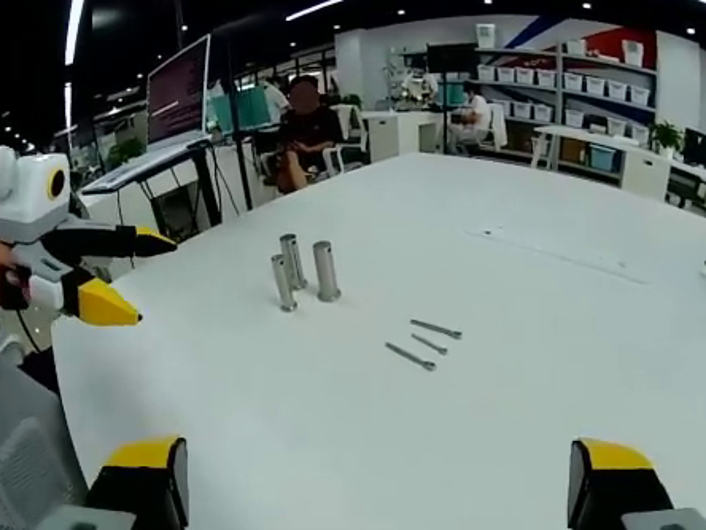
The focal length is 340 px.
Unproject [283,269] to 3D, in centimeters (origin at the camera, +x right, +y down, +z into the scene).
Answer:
(-7.3, 0.4, 35.2)

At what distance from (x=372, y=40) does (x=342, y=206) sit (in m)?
6.17

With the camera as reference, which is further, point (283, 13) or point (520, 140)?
point (520, 140)

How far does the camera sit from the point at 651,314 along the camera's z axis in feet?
0.92

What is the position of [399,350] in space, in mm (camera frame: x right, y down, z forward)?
(42, 76, 290)

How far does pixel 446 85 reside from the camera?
3318mm

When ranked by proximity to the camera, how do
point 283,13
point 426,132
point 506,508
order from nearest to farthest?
point 506,508 < point 283,13 < point 426,132

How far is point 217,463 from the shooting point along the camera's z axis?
0.20 meters

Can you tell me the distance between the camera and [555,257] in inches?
16.41

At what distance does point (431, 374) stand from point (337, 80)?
635.5 cm

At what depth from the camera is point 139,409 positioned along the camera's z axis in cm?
24.3

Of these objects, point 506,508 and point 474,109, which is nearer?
point 506,508

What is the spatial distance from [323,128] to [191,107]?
186.9cm

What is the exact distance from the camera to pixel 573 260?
1.329ft

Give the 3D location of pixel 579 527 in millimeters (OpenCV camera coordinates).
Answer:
(60, 67, 52)

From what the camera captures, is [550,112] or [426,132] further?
[550,112]

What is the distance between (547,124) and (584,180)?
4452 mm

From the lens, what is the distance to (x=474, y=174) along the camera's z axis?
84.8cm

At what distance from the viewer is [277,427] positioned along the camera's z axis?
22.8 centimetres

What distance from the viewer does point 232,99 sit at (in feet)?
5.30

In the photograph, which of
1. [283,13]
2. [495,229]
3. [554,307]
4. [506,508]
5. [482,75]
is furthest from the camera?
[482,75]

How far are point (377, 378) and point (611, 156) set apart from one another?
509.3 centimetres

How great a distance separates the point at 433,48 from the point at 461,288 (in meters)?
3.94
